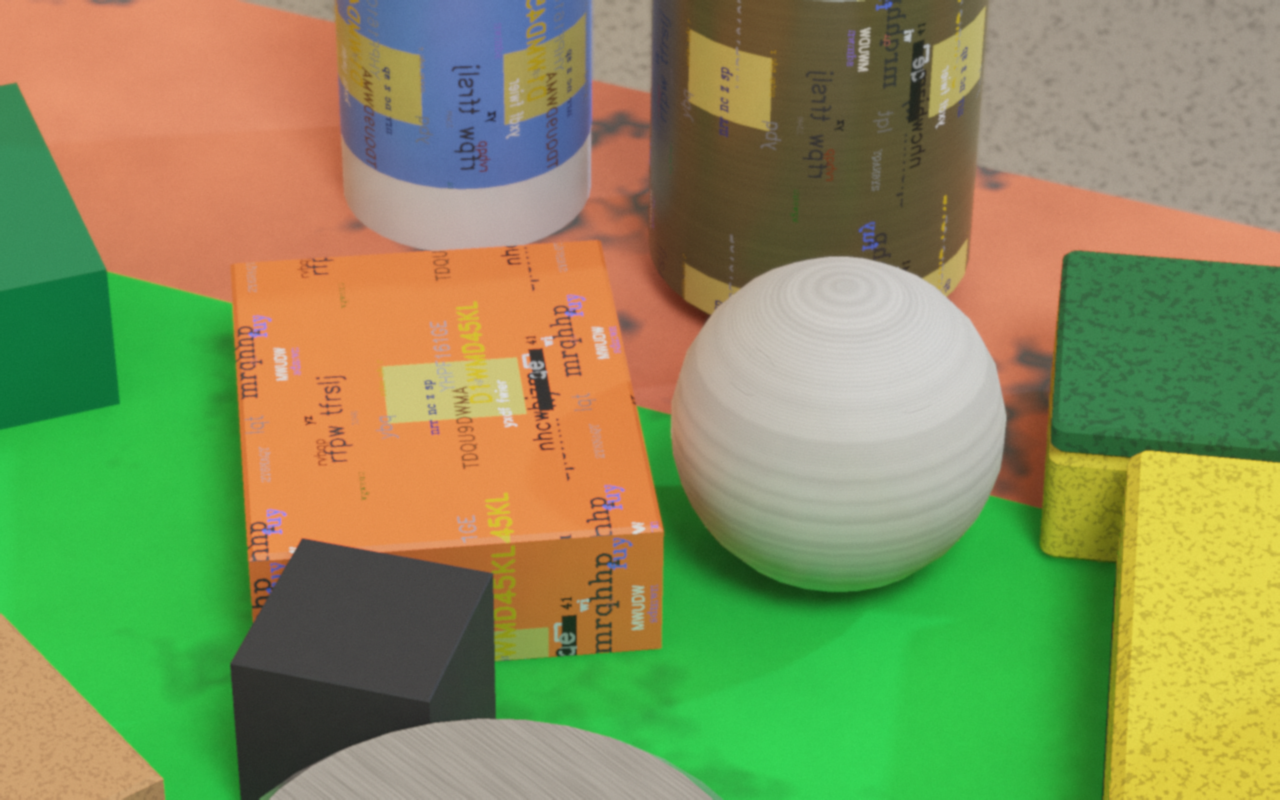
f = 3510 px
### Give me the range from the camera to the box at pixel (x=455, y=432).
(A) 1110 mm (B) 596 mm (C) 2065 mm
B

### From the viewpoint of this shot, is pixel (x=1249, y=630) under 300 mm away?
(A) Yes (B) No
B

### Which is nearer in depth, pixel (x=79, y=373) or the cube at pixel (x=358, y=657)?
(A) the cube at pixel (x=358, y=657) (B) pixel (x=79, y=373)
A

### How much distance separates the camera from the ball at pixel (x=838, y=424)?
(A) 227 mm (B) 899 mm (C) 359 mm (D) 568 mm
D

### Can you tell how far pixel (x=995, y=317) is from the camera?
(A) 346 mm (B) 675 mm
B

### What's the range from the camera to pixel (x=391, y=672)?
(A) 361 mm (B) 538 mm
B

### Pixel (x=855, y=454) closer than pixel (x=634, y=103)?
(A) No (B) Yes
B

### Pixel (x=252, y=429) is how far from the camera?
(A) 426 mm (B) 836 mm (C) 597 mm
C

